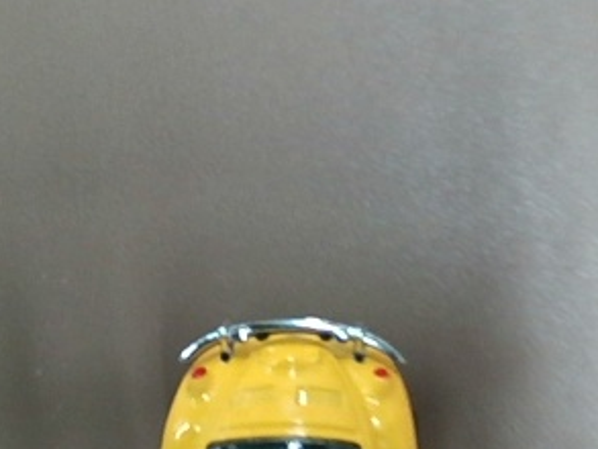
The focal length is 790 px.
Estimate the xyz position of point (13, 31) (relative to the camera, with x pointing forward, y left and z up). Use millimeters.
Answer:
(156, 55, 37)

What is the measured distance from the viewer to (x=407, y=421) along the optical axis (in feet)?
0.443

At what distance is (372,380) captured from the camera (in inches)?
5.33

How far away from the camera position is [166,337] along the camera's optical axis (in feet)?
0.502

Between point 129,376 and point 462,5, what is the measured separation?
9.5 cm

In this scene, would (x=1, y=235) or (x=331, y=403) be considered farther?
(x=1, y=235)

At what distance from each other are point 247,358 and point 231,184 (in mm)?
35

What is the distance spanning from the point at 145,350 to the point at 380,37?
0.244ft

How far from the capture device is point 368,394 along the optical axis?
134 mm

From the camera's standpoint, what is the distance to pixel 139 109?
0.154 m

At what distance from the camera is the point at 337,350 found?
140 mm

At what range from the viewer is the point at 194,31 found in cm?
15.3

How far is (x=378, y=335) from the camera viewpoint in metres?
0.149

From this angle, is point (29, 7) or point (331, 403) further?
point (29, 7)

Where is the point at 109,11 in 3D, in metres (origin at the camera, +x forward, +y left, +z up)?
(0.155, 0.036, 0.040)

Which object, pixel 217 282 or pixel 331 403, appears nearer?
pixel 331 403

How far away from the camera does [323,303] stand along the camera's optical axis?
0.149m

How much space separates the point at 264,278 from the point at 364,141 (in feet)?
0.104

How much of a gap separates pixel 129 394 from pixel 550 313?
0.269ft

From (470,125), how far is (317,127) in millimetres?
28

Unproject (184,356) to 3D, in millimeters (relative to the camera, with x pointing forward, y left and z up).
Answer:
(150, 22, -25)
